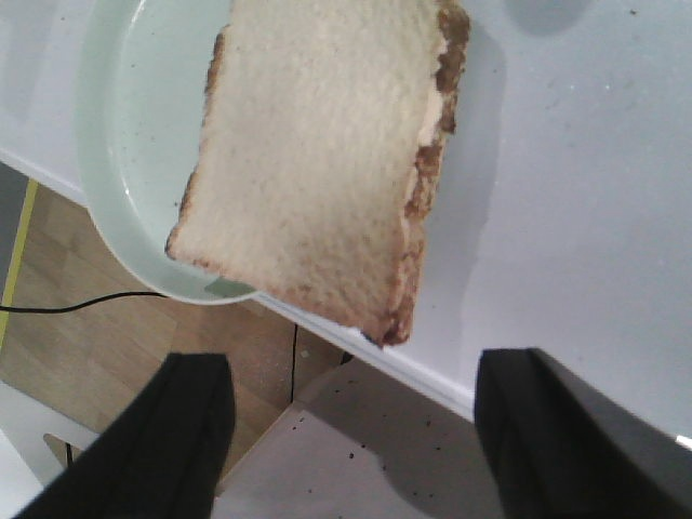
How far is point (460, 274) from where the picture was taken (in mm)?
202

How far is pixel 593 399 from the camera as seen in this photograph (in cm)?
8.8

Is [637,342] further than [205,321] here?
No

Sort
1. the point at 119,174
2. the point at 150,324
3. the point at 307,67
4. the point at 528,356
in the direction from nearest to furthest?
the point at 528,356 → the point at 307,67 → the point at 119,174 → the point at 150,324

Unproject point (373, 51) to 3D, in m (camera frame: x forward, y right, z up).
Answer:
(0.178, 0.010, 0.065)

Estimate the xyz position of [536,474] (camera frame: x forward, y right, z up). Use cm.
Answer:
(7.9, 2.9, -3.3)

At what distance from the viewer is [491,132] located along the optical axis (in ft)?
0.647

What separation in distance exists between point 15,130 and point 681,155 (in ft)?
1.249

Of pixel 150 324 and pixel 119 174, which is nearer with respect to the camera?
pixel 119 174

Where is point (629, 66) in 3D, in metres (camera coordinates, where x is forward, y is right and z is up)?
(0.176, 0.094, 0.059)

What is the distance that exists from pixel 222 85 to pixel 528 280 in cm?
14.0

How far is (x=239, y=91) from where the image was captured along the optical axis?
0.209 m

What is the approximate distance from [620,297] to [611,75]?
0.242 ft

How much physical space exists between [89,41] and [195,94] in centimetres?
6.4

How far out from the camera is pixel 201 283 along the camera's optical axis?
0.833 feet

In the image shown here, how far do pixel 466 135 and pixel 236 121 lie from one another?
0.089 metres

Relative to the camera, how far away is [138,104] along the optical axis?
28.6 cm

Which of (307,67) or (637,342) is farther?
(307,67)

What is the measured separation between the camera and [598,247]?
0.178m

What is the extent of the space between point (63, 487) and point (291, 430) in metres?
0.615

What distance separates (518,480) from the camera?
0.288 ft

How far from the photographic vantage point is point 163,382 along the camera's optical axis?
0.099 metres

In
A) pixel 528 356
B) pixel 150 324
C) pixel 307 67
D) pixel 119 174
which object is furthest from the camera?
pixel 150 324
